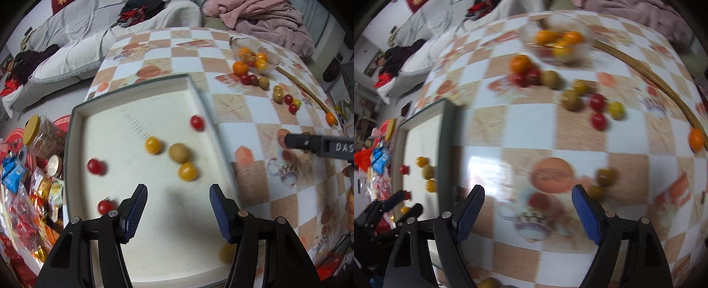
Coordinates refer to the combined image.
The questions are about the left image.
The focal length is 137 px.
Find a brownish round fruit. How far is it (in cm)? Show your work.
Position in the image: (179, 153)
Endpoints: (171, 145), (187, 161)
Span in the image = √((187 − 171)² + (161 − 145)²) = 23 px
True span ≈ 2.6 cm
Distance = focal length × true span / span in the image = 137 × 2.6 / 23 = 15.5 cm
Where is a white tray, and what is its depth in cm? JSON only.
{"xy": [192, 89], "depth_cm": 19.1}
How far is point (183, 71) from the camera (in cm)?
24.4
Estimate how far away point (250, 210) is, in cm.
15.4
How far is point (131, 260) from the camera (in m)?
0.129
